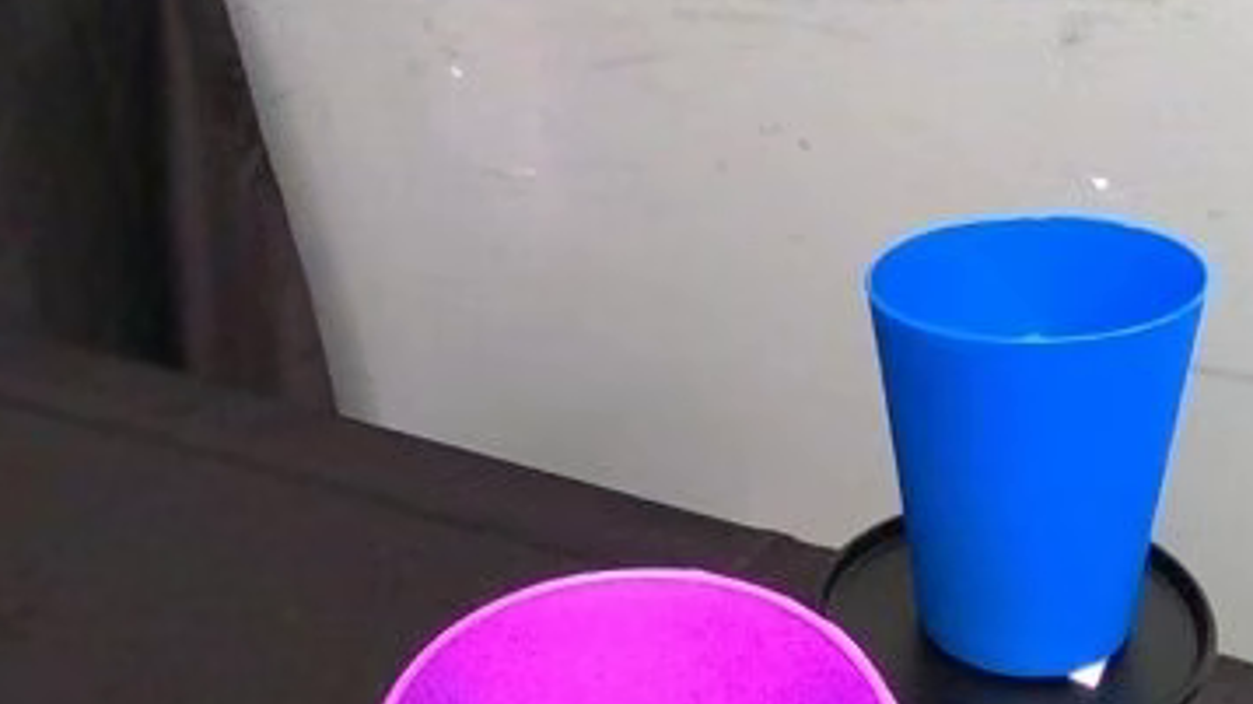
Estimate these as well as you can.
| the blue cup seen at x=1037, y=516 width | 5.1 centimetres. |
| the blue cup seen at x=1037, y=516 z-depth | 25.8 centimetres. |
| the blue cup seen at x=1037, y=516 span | 9.5 centimetres. |
